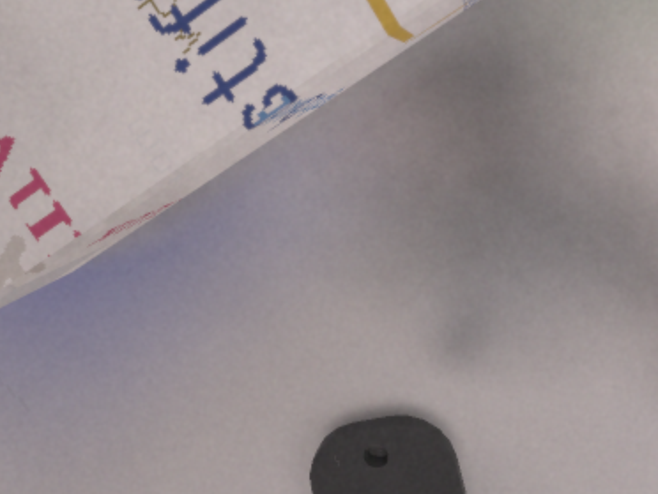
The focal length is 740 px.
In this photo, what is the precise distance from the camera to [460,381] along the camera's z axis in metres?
0.11

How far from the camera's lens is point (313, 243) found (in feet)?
0.37

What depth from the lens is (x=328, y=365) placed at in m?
0.12

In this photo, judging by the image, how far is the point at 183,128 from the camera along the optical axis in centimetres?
8.0

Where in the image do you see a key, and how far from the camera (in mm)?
(386,486), 115 mm

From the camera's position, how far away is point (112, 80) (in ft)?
0.26

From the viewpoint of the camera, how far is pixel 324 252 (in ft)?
0.37

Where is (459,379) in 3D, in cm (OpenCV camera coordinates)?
(2.0, 2.1, 11.3)

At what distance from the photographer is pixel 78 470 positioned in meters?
0.13

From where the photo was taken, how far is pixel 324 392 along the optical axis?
4.63 inches
